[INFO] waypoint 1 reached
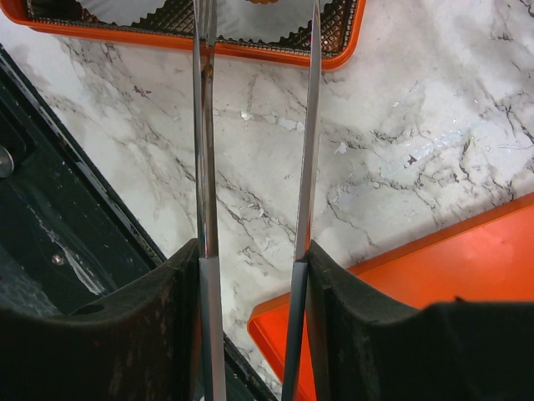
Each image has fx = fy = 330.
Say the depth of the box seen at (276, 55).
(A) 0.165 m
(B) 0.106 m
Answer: A
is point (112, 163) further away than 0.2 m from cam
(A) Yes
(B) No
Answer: A
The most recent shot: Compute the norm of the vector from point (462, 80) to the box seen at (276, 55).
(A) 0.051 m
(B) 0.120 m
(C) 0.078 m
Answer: B
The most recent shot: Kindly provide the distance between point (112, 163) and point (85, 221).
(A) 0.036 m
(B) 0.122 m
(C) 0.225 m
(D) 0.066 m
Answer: D
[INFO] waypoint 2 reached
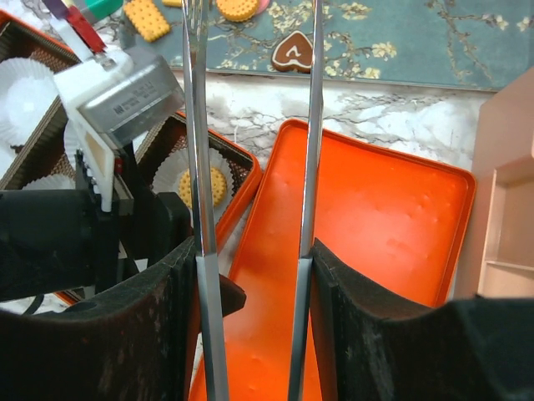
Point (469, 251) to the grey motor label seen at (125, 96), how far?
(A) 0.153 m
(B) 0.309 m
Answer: B
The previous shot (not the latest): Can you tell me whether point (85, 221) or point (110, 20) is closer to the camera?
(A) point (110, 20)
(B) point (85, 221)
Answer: A
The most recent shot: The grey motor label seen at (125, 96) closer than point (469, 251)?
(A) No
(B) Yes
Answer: B
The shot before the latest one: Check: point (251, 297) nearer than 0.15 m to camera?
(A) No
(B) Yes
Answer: A
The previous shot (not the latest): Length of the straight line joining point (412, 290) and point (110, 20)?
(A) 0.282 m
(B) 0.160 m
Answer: A
